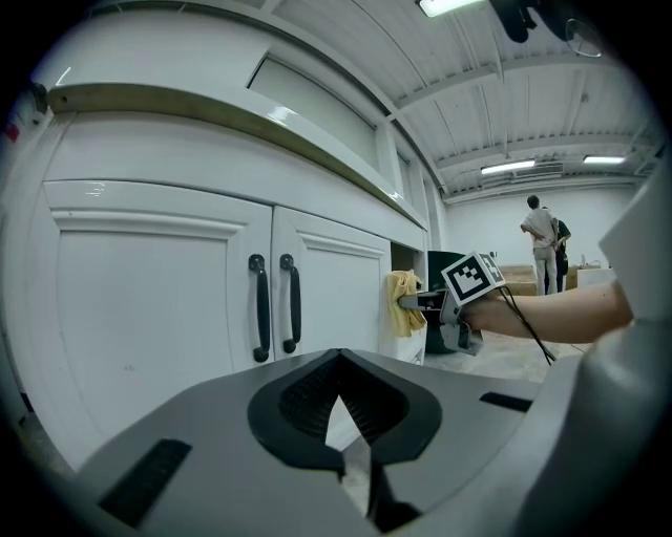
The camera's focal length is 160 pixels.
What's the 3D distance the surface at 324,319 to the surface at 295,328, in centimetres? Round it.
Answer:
7
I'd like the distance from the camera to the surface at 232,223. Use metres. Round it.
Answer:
0.15
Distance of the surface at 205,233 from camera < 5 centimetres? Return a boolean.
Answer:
False
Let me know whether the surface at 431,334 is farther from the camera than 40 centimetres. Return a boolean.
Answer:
True
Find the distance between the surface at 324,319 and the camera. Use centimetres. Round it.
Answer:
24
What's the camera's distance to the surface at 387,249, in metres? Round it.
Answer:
0.38
